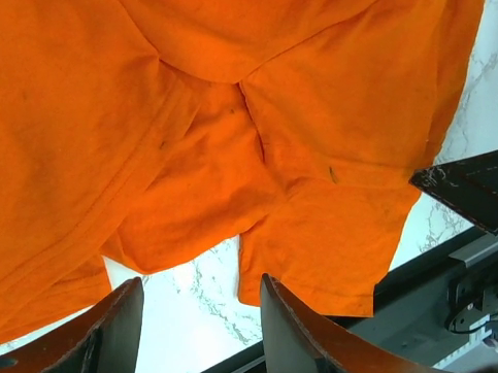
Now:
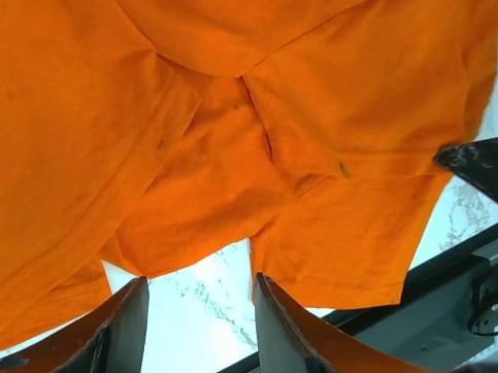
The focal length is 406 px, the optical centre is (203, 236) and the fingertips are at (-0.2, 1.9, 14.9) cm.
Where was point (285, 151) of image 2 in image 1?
[276, 155]
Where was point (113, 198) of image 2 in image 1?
[116, 195]
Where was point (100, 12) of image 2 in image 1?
[109, 19]
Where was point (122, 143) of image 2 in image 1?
[126, 143]
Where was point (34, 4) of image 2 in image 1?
[47, 9]
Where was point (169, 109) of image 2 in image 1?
[171, 112]
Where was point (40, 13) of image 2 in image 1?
[53, 18]
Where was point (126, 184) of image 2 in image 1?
[128, 183]
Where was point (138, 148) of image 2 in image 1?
[141, 148]
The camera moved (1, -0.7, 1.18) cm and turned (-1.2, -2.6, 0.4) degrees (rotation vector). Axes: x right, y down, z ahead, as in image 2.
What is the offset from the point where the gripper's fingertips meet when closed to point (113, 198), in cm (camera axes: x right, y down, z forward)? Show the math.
Match in image 1: (116, 195)
Lens distortion: small
Without the rotation = (116, 195) rotated by (1.2, 2.6, -0.4) degrees = (135, 187)
Parallax in x = 135 - 113 = 22 px
Pixels from centre = 135 - 203 = -68 px
Depth = (focal length × move right - pixels from centre × move ahead) / parallax = (406 × 1 - (-68) × 1.18) / 22 = (406 - (-80.24)) / 22 = 486.24 / 22 = 22.1 cm
Right of the camera = (x - centre x) × depth / focal length = (113 - 203) × 22.1 / 406 = -4.9 cm
Down from the camera = (y - centre y) × depth / focal length = (198 - 236) × 22.1 / 406 = -2.1 cm
From the fingertips = (right, down, depth) - fingertips = (-4.9, -2.1, 22.1) - (-0.2, 1.9, 14.9) = (-4.7, -4.0, 7.2) cm
Would closing now pinch that exact spot? no
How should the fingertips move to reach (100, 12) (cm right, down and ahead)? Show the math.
Match in image 1: (109, 19)
Lens distortion: small
Without the rotation = (109, 19) rotated by (1.2, 2.6, -0.4) degrees = (126, 11)
Parallax in x = 126 - 100 = 26 px
Pixels from centre = 126 - 203 = -77 px
Depth = (focal length × move right - pixels from centre × move ahead) / parallax = (406 × 1 - (-77) × 1.18) / 26 = (406 - (-90.86)) / 26 = 496.86 / 26 = 19.1 cm
Right of the camera ≈ -4.9 cm
Down from the camera ≈ -10.7 cm
From the fingertips = (right, down, depth) - fingertips = (-4.9, -10.7, 19.1) - (-0.2, 1.9, 14.9) = (-4.7, -12.6, 4.2) cm
Would closing now pinch that exact spot? no
